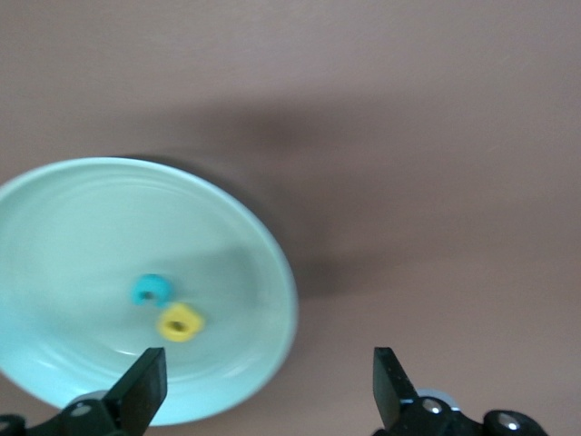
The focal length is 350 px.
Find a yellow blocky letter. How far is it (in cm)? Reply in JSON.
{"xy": [180, 322], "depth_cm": 24.5}
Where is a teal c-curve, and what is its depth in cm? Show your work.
Position in the image: (150, 289)
Edge pixels: (133, 287), (172, 292)
Span in pixels = √((172 - 133)² + (292 - 287)²) = 39 px
True span ≈ 2.5 cm
Distance from the camera = focal length · true span / span in pixels = 350 · 2.5 / 39 = 22.4 cm
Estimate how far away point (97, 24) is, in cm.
18.0
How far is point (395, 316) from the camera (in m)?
0.266
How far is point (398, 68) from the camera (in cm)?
19.9
